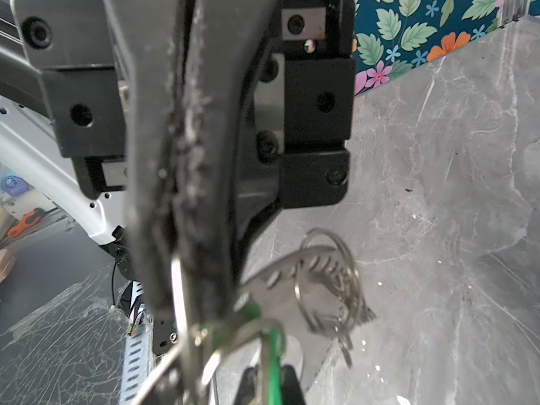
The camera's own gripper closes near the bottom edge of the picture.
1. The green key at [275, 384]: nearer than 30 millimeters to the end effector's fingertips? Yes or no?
yes
